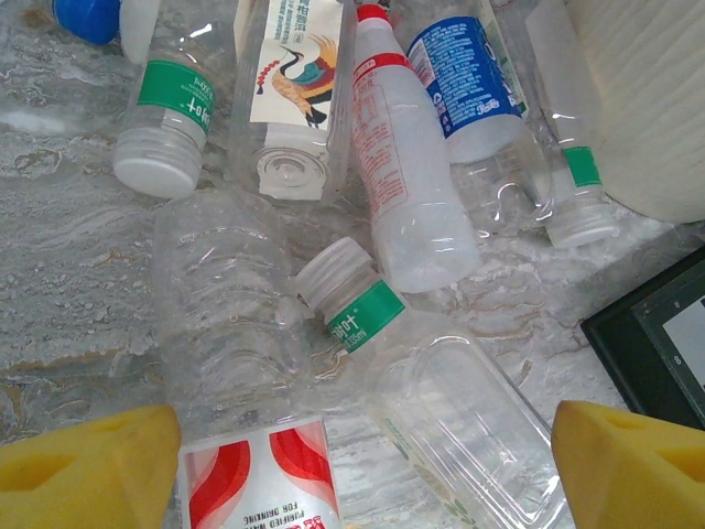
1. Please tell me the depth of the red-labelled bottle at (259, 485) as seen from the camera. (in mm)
The camera is separated from the red-labelled bottle at (259, 485) by 155 mm.
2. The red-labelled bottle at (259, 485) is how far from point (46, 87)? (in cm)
The distance from point (46, 87) to the red-labelled bottle at (259, 485) is 25.0 cm.
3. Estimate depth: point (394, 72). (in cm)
Point (394, 72) appears at a camera distance of 25.9 cm.
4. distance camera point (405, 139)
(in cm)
Seen from the camera, point (405, 139) lies at a depth of 23.7 cm.
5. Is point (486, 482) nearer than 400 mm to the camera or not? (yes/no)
yes
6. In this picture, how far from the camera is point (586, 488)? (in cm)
Along the camera's viewing axis, point (586, 488) is 8.0 cm out.
